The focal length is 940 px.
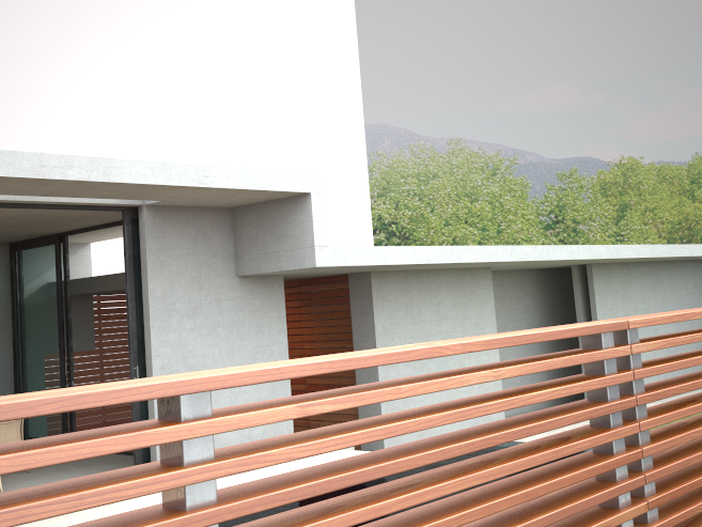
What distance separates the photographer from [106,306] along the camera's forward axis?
17.1 metres

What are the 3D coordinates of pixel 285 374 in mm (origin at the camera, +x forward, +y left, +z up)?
(2053, 141, -239)

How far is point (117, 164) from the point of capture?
31.4 feet

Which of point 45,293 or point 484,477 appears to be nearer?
point 484,477

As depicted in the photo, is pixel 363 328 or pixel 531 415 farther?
pixel 363 328

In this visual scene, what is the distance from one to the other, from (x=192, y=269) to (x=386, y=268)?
3235 millimetres

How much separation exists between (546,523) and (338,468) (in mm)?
827

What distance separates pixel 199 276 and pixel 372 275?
3405 millimetres

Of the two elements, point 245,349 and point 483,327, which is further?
point 483,327

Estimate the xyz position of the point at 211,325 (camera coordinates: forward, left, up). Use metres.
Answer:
(12.22, 1.81, -0.80)

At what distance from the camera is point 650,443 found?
11.0ft

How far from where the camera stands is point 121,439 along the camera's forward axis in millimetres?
1736

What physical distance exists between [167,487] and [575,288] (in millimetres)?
19004

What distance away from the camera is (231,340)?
12.5 m

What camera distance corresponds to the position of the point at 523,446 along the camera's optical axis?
2920 millimetres

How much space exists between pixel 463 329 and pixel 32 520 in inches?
587

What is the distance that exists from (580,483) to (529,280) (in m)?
17.9

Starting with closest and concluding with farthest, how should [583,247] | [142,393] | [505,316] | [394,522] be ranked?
[142,393], [394,522], [583,247], [505,316]

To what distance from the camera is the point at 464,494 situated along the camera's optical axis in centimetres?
270

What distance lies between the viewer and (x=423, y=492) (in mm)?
2365

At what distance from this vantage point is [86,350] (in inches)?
641

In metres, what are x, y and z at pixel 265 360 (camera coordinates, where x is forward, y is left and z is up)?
(12.87, 1.16, -1.31)

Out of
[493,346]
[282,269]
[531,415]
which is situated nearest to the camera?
[493,346]
